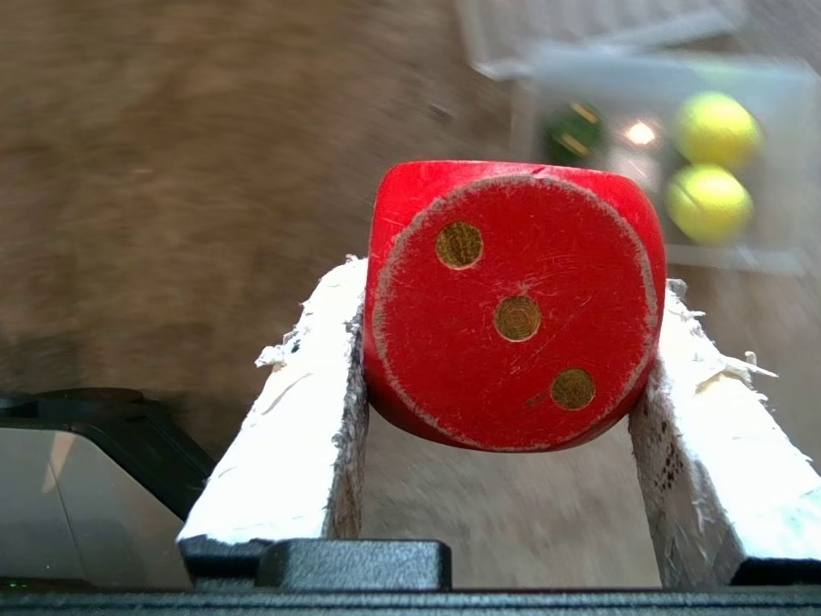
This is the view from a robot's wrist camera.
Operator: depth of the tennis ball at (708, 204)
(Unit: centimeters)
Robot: 51.3
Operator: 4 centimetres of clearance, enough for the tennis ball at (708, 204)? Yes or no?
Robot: no
